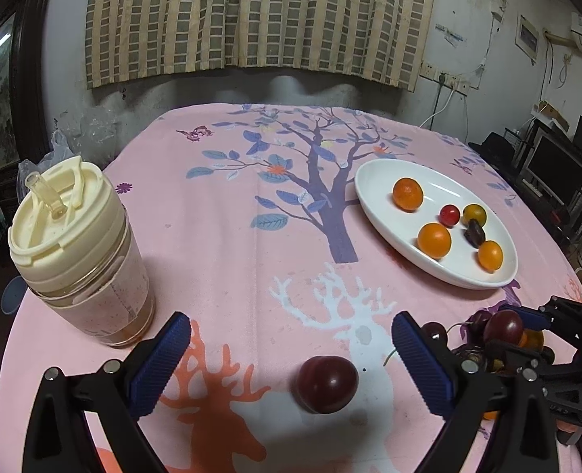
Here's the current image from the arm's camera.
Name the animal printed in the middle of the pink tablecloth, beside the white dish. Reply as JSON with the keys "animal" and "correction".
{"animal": null, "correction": "The print beside the white dish is a tree with leaves, not an animal."}
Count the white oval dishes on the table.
One dish
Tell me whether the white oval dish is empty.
No, it holds several round items.
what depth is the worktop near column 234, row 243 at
232mm
